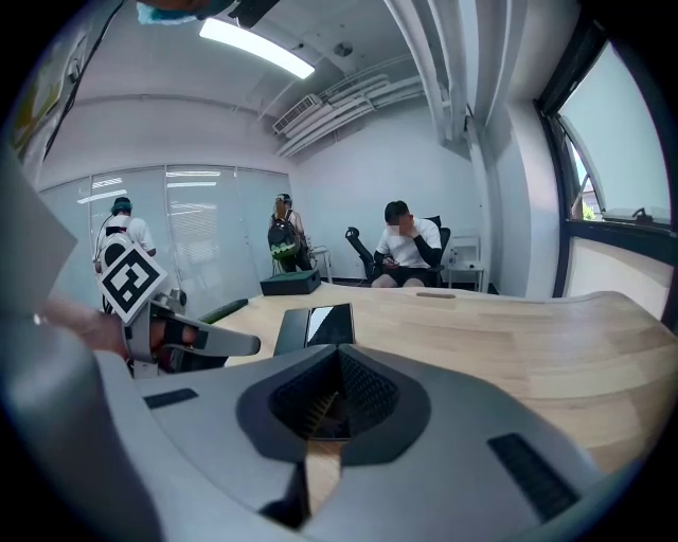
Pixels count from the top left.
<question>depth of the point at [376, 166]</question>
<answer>Estimated at 2.20 m.</answer>
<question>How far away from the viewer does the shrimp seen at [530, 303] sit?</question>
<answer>I can't spot any shrimp.</answer>
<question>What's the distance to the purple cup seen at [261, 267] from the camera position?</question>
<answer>I can't find the purple cup in this picture.</answer>
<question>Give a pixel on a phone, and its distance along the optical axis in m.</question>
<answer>[315, 326], 0.23 m</answer>
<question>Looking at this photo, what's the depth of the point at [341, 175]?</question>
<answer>Around 2.57 m.</answer>
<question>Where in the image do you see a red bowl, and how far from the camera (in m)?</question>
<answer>I don't see any red bowl in this image.</answer>
